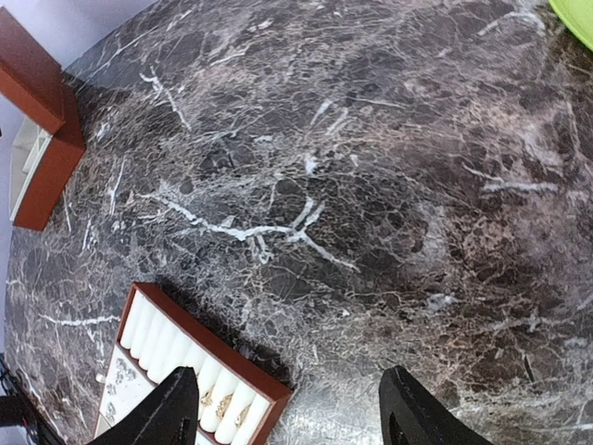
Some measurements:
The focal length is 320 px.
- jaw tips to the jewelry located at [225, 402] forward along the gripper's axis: 0.050 m
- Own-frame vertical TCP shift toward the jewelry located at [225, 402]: down
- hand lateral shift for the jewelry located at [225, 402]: 0.041 m left
